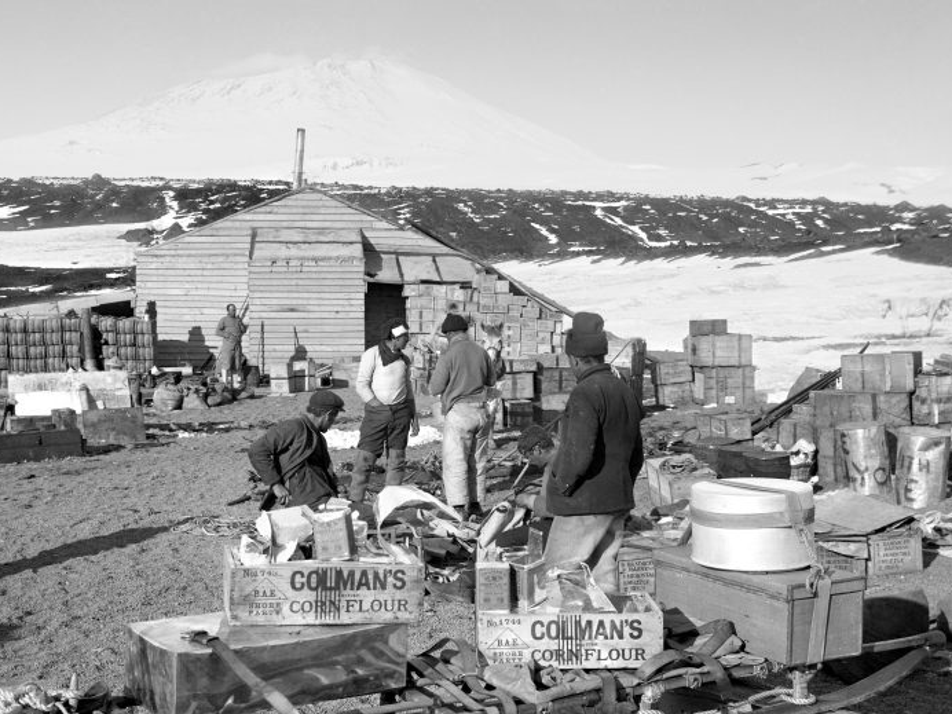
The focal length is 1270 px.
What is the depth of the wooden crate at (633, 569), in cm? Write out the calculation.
Edge pixels: (636, 545), (636, 593)
Physical size ≈ 24.7 cm
Size in pixels = 593 - 545 = 48 px
Distance from the camera = focal length · physical size / size in pixels = 1270 · 24.7 / 48 = 653.5 cm
